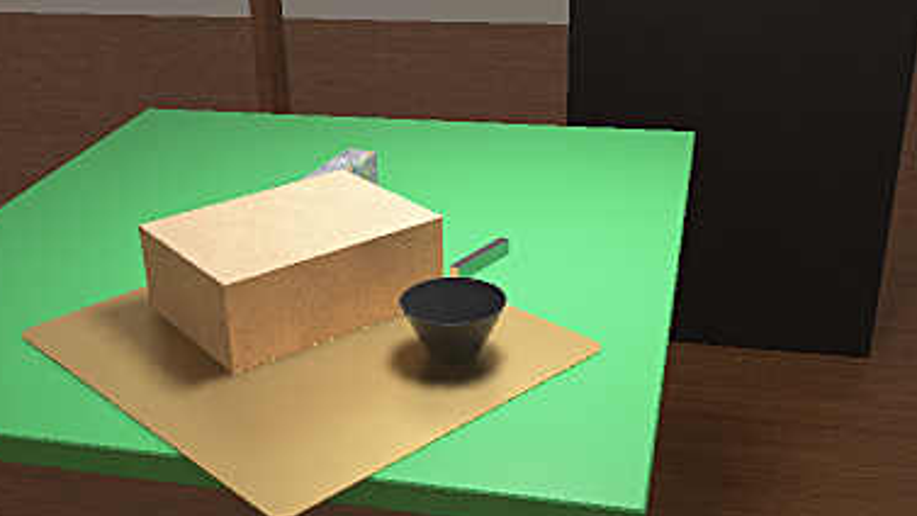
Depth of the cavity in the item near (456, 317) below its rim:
4.6 centimetres
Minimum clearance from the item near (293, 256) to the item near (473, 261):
3.1 centimetres
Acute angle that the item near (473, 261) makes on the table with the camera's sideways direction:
53 degrees
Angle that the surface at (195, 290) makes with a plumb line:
0 degrees
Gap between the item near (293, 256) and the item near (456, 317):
4.3 centimetres
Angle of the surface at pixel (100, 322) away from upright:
90 degrees
